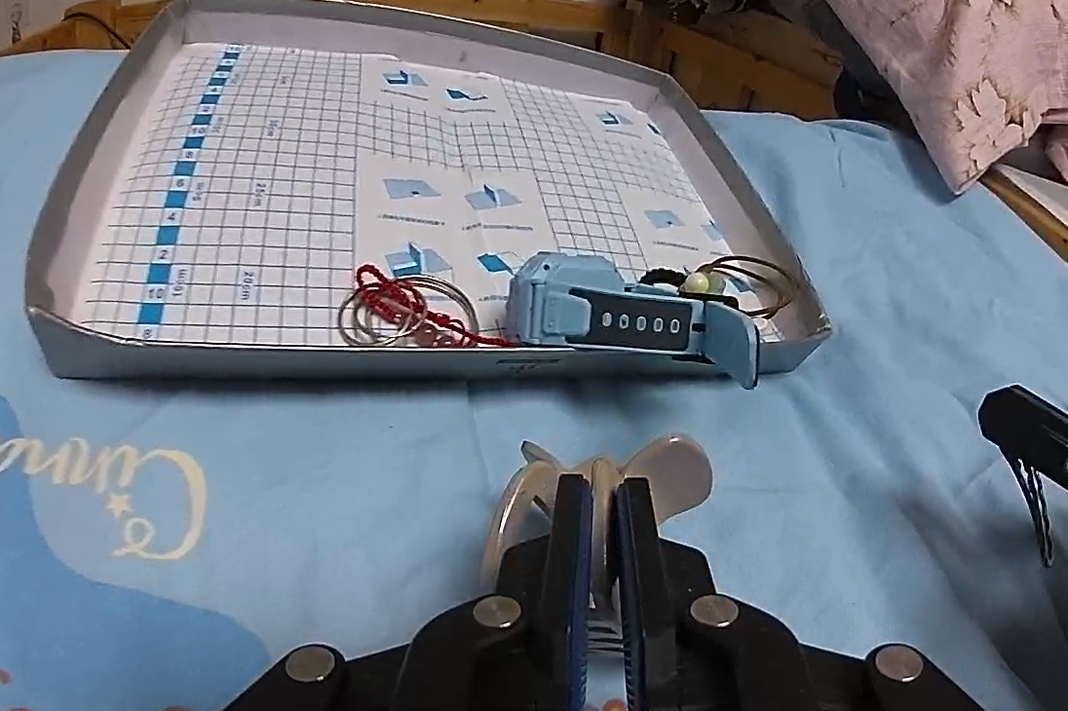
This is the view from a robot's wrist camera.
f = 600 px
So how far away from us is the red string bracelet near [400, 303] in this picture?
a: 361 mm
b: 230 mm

b: 230 mm

